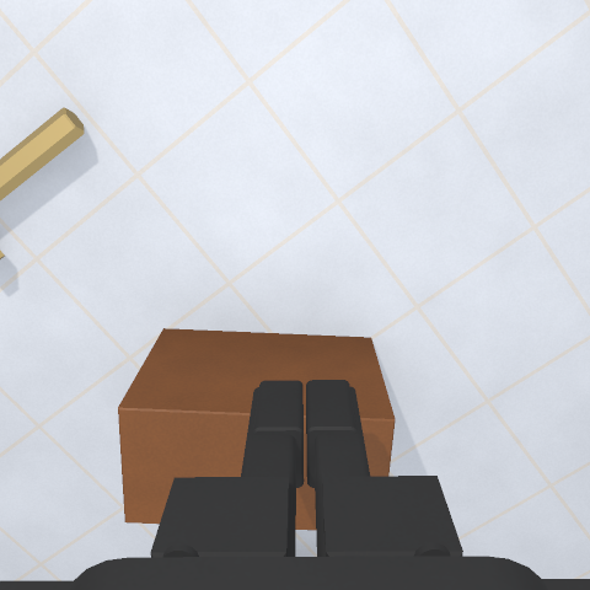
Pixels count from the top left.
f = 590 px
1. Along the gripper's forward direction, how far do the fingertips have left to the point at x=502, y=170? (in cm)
Still 7.1 cm.
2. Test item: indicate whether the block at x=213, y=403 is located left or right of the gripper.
left
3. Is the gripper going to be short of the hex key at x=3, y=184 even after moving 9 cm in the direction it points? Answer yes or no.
no
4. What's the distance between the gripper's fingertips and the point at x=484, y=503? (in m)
I estimate 0.130 m.
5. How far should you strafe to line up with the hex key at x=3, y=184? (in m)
Should be 0.095 m to the left.
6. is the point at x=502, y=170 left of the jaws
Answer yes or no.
no
